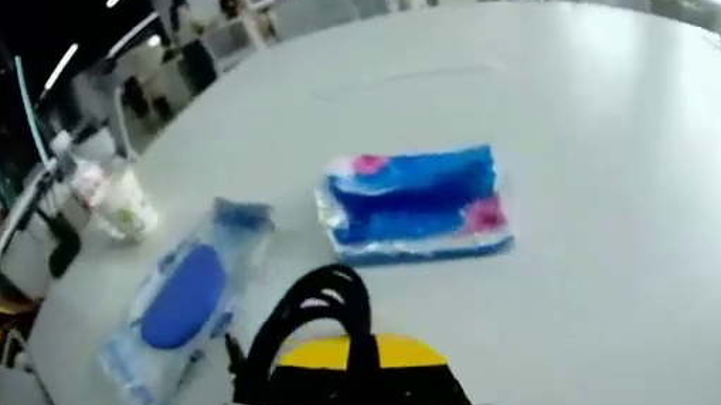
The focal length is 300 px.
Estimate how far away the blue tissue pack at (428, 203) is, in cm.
21.8
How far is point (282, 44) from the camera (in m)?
0.933
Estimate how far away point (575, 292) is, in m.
0.137
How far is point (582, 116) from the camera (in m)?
0.240
